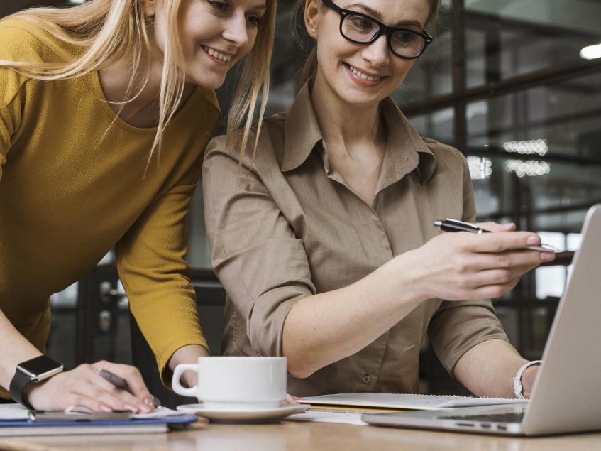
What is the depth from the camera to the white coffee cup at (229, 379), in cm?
95.5
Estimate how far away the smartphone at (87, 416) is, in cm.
89.8
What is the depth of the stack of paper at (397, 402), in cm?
113.8
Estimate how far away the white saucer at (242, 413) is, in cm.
95.8
